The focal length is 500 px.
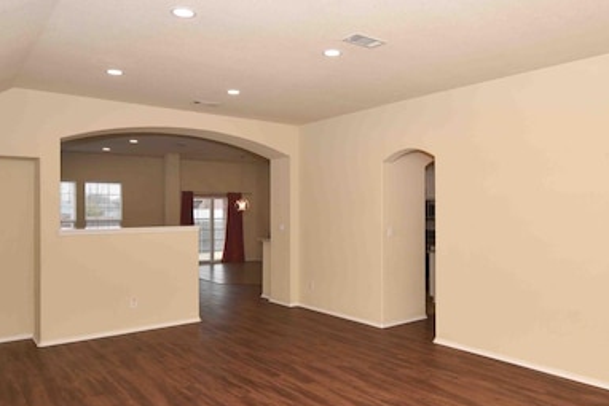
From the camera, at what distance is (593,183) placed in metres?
4.11

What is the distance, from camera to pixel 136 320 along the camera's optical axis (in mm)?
6228

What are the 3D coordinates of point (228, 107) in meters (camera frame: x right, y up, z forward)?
(-0.92, 1.19, 6.24)

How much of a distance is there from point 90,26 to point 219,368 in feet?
10.2

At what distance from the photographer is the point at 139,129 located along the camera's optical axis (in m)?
6.32

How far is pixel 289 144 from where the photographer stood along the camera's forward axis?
24.7ft

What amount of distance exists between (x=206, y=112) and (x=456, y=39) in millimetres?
3812

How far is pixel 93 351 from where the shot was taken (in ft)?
17.7

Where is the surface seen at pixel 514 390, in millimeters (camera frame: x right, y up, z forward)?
(1730, -1545, 4042)

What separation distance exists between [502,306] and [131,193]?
9.77m

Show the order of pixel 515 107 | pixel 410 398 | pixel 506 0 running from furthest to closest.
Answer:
pixel 515 107 > pixel 410 398 > pixel 506 0

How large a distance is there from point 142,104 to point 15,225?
197cm

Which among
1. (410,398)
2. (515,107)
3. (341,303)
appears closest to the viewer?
(410,398)

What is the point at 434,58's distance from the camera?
4112mm

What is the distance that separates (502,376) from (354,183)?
121 inches

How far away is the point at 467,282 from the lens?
5.15 m

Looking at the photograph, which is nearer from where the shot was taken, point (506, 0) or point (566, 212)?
point (506, 0)

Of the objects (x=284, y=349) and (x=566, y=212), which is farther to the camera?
(x=284, y=349)

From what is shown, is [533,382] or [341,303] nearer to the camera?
[533,382]

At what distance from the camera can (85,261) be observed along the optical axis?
231 inches

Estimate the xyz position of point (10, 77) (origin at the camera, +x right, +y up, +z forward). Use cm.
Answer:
(-263, 114, 464)

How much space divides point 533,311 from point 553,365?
19.5 inches

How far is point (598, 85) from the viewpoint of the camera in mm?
4053
